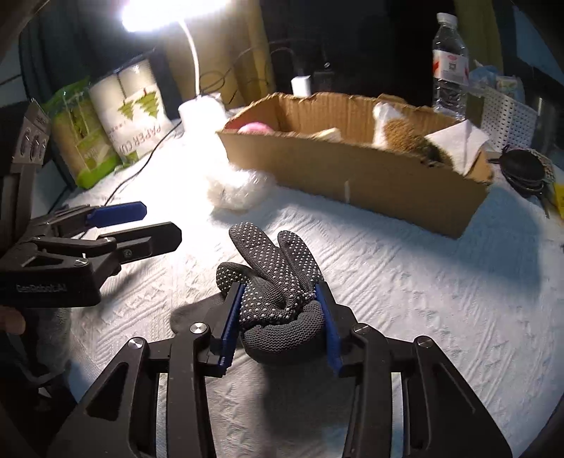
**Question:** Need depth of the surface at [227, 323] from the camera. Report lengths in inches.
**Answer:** 3.2in

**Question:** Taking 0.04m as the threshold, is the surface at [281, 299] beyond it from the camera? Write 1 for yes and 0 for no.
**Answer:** 1

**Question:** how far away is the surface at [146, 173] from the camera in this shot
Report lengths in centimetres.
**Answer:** 32.7cm

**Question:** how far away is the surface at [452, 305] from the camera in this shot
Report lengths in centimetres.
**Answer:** 11.0cm

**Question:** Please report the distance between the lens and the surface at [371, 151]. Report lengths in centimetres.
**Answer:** 13.2cm

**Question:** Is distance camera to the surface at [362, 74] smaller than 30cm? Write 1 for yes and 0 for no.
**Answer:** 0

